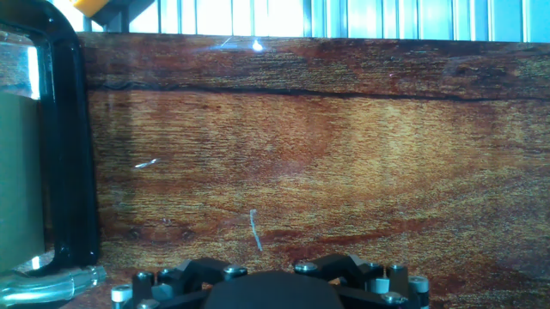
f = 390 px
**Question:** Give the depth of the surface at 123,228 relative to the camera. Answer in meters.
**Answer:** 0.419 m

**Question:** What is the depth value of the surface at 300,18, in meters?
**Answer:** 0.426 m

**Question:** Quick sanity check: the surface at 136,227 more than 0.7 m out from the camera?
**Answer:** Nope

**Question:** What depth would a depth sensor at the camera report for the surface at 113,269, in meters?
**Answer:** 0.418 m

**Question:** i need the depth for the surface at 281,45
Answer in meters.
**Answer:** 0.423 m

